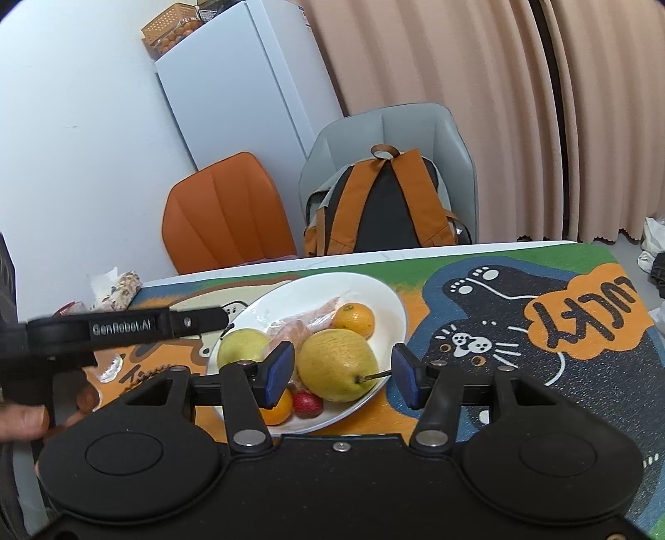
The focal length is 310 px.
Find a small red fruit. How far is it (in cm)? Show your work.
Location: (308, 404)
Edges: (292, 404), (323, 404)
Apparent size = 323 - 292 = 31 px
True size ≈ 2.5 cm
Depth = focal length * true size / apparent size = 310 * 2.5 / 31 = 25.0 cm
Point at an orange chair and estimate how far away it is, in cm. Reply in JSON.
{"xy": [225, 216], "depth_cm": 107.1}
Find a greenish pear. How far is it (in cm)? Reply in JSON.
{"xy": [243, 347], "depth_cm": 26.0}
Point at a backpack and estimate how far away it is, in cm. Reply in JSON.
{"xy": [382, 208], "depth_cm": 64.8}
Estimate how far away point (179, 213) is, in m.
1.022
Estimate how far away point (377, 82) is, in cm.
119.5
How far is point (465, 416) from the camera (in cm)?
20.5
